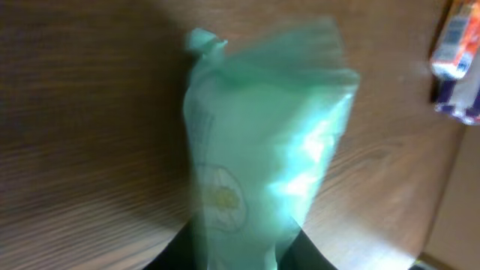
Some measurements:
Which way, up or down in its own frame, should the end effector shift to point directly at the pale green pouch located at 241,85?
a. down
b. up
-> b
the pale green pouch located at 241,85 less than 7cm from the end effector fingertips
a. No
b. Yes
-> b
